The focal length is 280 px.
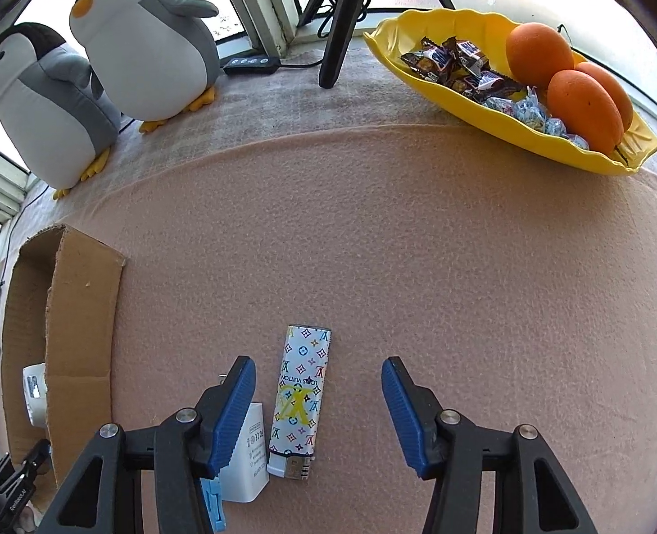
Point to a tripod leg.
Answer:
(338,31)

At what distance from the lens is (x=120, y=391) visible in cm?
15.1

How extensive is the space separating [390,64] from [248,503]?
0.925ft

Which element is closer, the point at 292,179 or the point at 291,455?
the point at 291,455

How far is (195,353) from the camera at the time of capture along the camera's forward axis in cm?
15.1

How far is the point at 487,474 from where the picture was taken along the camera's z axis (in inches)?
3.99

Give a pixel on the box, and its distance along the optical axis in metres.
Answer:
(81, 315), 0.133 metres

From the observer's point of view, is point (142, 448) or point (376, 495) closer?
point (142, 448)

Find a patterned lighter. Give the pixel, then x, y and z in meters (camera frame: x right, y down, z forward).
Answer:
[300,396], at (-0.013, 0.062, 0.124)

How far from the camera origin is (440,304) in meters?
0.14

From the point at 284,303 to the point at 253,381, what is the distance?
0.05 metres

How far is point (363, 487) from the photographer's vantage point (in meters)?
0.11

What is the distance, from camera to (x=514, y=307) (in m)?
0.13

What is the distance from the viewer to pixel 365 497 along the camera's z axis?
0.357 feet

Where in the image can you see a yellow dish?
(406, 40)

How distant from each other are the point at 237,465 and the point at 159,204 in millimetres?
201

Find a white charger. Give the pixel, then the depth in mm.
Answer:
(248, 464), 99 mm

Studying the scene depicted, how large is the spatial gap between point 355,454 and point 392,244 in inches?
4.52

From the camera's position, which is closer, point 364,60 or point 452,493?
point 452,493

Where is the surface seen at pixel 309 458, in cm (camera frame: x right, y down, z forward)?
(-0.9, 9.6, 11.6)

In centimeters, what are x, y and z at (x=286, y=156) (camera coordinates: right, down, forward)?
(-2.9, -7.9, 18.7)

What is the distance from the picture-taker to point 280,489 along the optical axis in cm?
11.7
